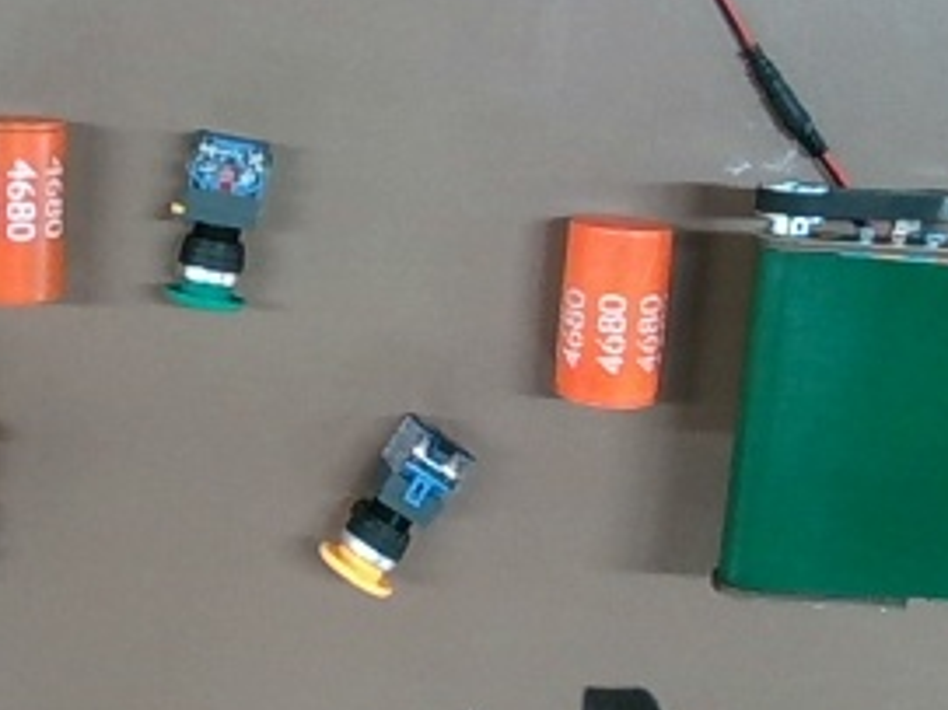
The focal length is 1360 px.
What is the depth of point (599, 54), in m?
0.615
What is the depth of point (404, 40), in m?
0.613
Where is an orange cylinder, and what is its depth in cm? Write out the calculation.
Pixel: (610, 334)
Endpoints: (605, 408), (621, 220)
Apparent span = sqrt((621 - 605)^2 + (408 - 220)^2) = 189 px
True span ≈ 8.3 cm
Distance = focal length * true span / apparent span = 1360 * 8.3 / 189 = 59.7 cm
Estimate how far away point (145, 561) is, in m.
0.649
